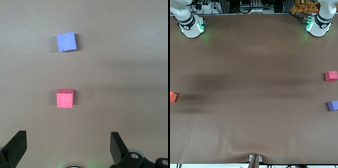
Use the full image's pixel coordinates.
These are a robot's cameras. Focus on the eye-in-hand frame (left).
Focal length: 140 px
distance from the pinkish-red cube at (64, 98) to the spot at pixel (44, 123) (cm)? 18.5 centimeters
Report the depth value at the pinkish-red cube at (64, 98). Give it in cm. 54.7 centimeters
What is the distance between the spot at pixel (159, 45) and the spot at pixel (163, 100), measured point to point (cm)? 22.8 centimeters
